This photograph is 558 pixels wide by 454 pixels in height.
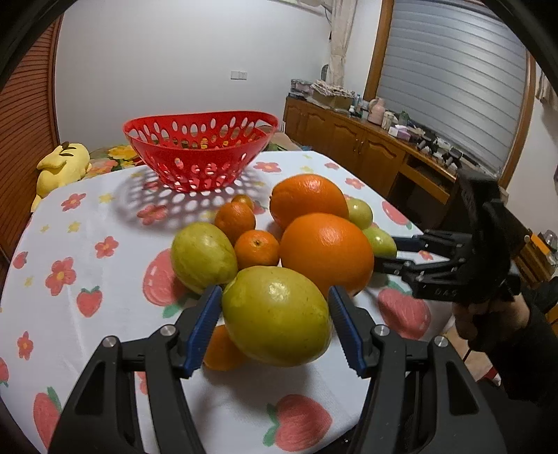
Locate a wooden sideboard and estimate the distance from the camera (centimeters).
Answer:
(366,147), 139.1 centimeters

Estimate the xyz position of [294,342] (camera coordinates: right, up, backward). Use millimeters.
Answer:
(8, -54, -95)

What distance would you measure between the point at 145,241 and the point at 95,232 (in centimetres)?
8.4

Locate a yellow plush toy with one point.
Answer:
(63, 168)

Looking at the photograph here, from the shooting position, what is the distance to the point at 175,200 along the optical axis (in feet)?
0.92

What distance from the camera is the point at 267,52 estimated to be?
1599 millimetres

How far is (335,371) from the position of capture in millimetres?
146

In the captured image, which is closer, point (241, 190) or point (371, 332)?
point (371, 332)

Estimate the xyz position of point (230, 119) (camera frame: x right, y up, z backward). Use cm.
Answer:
(-9.3, 22.1, -37.4)

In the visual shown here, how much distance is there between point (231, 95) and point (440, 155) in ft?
6.32

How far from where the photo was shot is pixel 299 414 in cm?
11.5

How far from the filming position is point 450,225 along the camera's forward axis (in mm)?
755

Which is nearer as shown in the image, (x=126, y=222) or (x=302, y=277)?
(x=302, y=277)

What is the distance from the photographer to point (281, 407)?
0.389 feet

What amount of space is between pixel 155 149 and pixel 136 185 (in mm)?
134

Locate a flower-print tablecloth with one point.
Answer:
[87, 224]

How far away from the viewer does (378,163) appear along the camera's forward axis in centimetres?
133.9

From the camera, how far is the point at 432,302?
21.2 cm

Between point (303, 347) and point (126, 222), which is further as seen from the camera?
point (126, 222)

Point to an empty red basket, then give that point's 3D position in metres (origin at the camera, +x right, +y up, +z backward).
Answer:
(201, 150), at (-0.081, 0.086, -0.207)

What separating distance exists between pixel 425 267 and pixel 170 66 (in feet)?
7.11

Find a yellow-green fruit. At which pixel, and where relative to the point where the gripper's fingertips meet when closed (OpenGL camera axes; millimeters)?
(276, 314), offset (0, -5, 34)
